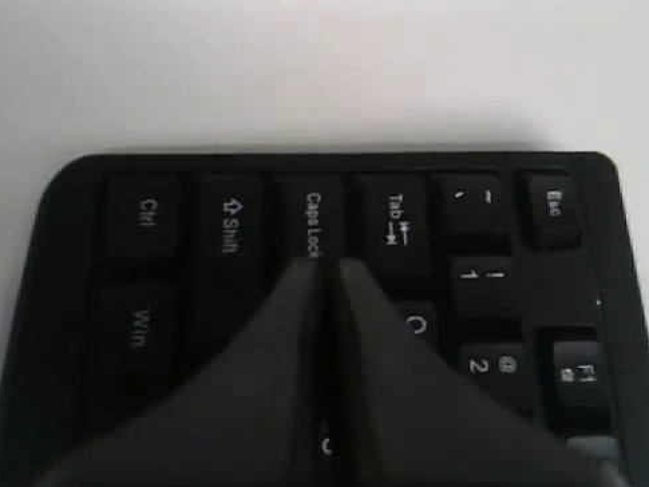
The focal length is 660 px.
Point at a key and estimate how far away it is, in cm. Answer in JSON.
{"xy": [141, 208], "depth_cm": 14.8}
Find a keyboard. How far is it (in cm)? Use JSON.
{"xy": [498, 252], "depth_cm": 15.2}
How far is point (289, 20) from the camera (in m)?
0.187
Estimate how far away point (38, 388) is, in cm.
13.7
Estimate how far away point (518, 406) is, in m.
0.140
